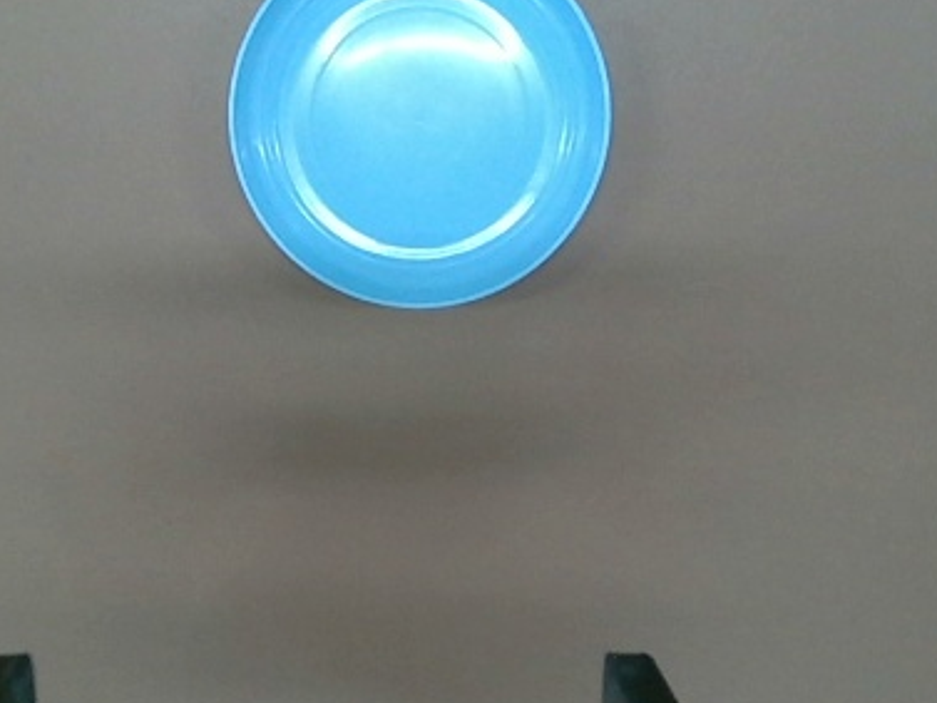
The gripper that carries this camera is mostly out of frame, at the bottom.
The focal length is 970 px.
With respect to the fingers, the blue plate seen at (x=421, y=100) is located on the right.
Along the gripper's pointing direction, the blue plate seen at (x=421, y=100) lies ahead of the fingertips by 36.4 cm.
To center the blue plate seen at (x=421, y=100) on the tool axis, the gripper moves 3.0 cm to the right and 14.3 cm up.
